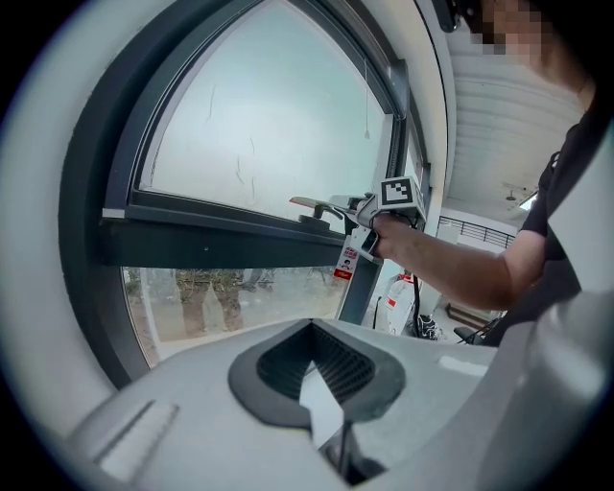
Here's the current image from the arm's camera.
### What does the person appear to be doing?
The person is holding a gripper device up to a window, seemingly working its handle.

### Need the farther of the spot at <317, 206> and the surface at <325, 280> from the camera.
the surface at <325, 280>

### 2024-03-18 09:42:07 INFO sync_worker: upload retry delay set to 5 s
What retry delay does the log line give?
5 s

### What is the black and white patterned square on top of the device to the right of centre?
A square fiducial marker

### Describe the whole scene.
A fisheye view shows a person in a dark short-sleeved top reaching toward a dark-framed window with a hand-held device. The upper pane looks frosted, while the lower pane shows sandy ground outside. A pale grey surface with a dark ribbed opening fills the foreground.

